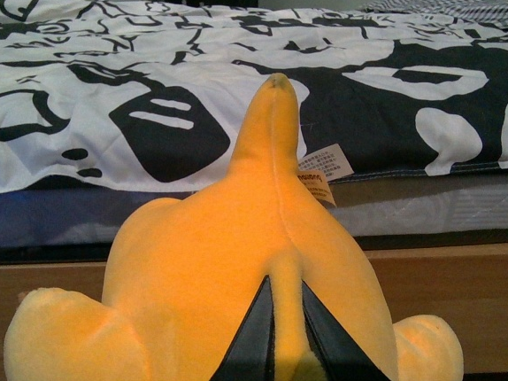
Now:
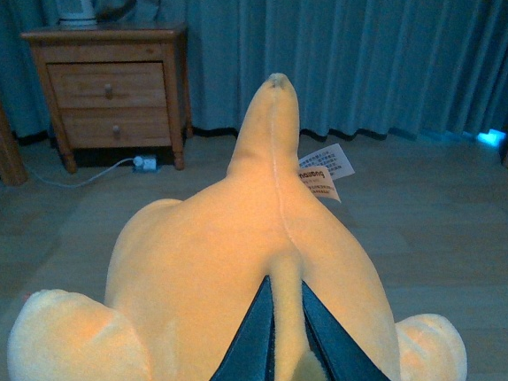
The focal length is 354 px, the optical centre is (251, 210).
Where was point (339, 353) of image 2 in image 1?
on the gripper
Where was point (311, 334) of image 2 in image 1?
on the gripper
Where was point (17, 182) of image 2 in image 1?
hidden
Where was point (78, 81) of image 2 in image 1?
hidden
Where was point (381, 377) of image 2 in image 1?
on the gripper
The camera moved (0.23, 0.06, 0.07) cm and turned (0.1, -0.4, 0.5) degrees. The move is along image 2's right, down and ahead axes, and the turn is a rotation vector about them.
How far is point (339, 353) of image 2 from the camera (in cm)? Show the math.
Match in image 1: it moves with the camera, so can't triangulate
Estimated depth ≈ 7.0 cm
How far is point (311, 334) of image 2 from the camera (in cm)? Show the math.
Match in image 1: it moves with the camera, so can't triangulate
Estimated depth ≈ 7.7 cm
